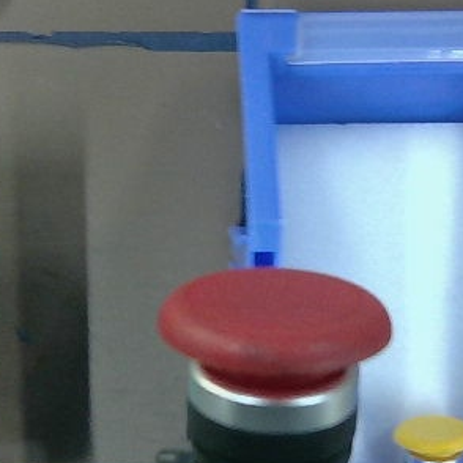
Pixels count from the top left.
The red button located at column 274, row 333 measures 0.041 m across.
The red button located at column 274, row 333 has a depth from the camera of 0.124 m.
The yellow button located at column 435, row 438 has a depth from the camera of 0.353 m.
